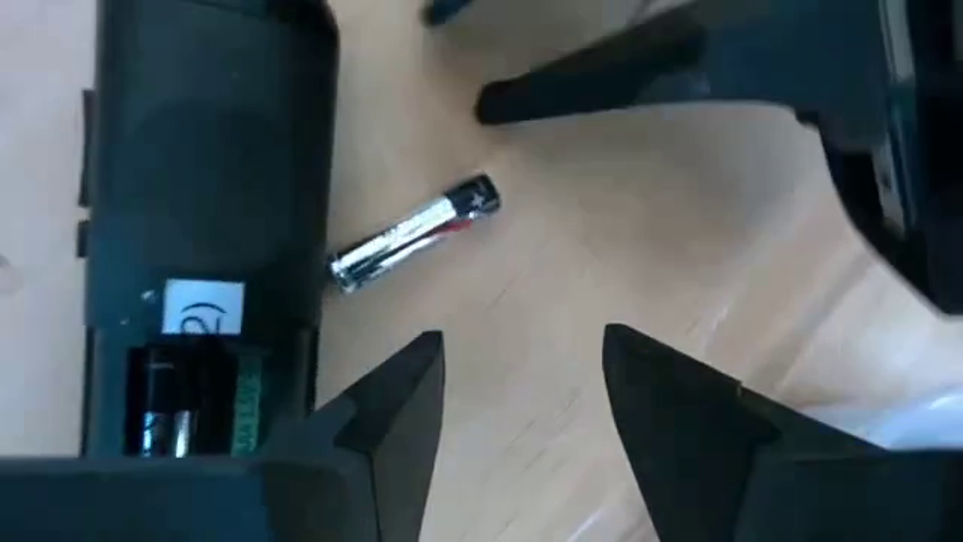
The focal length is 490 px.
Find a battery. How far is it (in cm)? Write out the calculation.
Pixel: (414, 232)
Endpoints: (334, 278), (496, 187)
Apparent span = √((496 − 334)² + (278 − 187)²) = 186 px
Actual span ≈ 4.4 cm
Depth = focal length × actual span ÷ apparent span = 490 × 4.4 ÷ 186 = 11.6 cm
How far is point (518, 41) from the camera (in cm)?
12.4
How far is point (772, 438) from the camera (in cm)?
6.1
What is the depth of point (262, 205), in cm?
9.1
